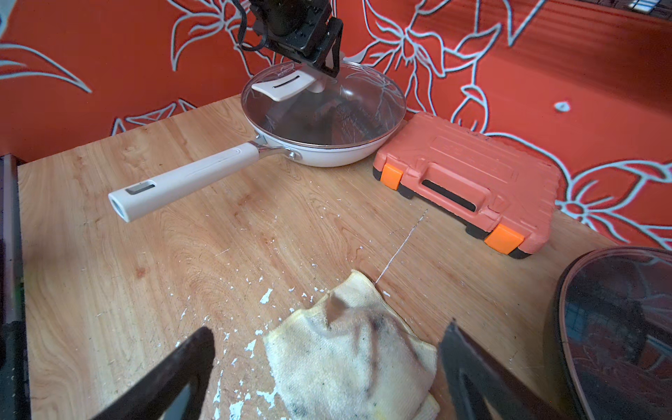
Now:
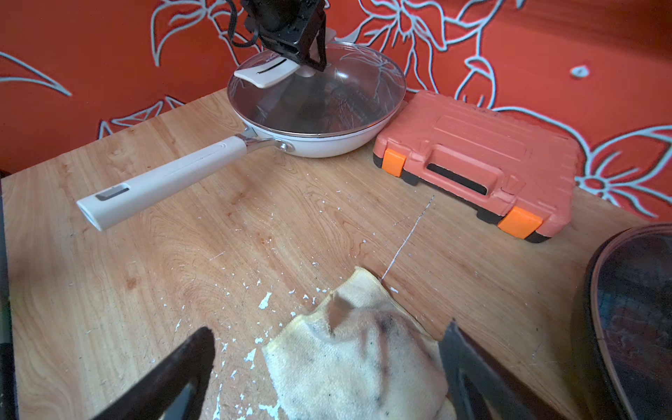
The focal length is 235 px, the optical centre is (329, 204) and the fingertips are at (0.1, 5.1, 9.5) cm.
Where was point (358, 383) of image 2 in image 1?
[350, 375]
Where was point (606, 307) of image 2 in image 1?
[580, 322]
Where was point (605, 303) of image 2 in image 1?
[579, 318]
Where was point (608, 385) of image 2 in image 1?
[571, 391]
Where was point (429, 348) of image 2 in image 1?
[415, 347]
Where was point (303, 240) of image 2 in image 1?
[304, 243]
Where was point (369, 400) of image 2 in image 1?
[359, 391]
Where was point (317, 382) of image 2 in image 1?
[313, 372]
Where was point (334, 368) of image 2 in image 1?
[328, 360]
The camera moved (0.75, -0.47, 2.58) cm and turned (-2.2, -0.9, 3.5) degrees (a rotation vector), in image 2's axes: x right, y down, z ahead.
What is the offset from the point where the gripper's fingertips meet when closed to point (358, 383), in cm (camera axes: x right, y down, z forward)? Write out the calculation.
Same point in image 1: (350, 375)
Lens distortion: small
Corrected for the turn = (350, 375) rotated by (2.2, 0.9, -3.5) degrees = (363, 360)
Shift in y = 360 - 383 = -23 px
Pixels from centre = 360 - 204 = 156 px
Depth = (focal length * move down - pixels from centre * move ahead) / shift = (235 * (-0.47) - 156 * 2.58) / (-23) = (-110.45 - 402.48) / (-23) = -512.93 / (-23) = 22.3 cm
Right of the camera: about 2.8 cm
Down from the camera: about 15.9 cm
Offset = (right, down, depth) - fingertips = (2.8, 15.9, 22.3) - (0.1, 5.1, 9.5) = (2.7, 10.8, 12.8) cm
Would closing now pinch that exact spot? no
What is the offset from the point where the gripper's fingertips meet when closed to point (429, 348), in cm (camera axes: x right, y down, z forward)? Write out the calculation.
Same point in image 1: (415, 347)
Lens distortion: small
Corrected for the turn = (415, 347) rotated by (2.2, 0.9, -3.5) degrees = (425, 330)
Shift in y = 330 - 348 = -18 px
Pixels from centre = 330 - 204 = 126 px
Depth = (focal length * move down - pixels from centre * move ahead) / shift = (235 * (-0.47) - 126 * 2.58) / (-18) = (-110.45 - 325.08) / (-18) = -435.53 / (-18) = 24.2 cm
Right of the camera: about 10.4 cm
Down from the camera: about 13.9 cm
Offset = (right, down, depth) - fingertips = (10.4, 13.9, 24.2) - (0.1, 5.1, 9.5) = (10.3, 8.8, 14.7) cm
Would closing now pinch that exact spot? no
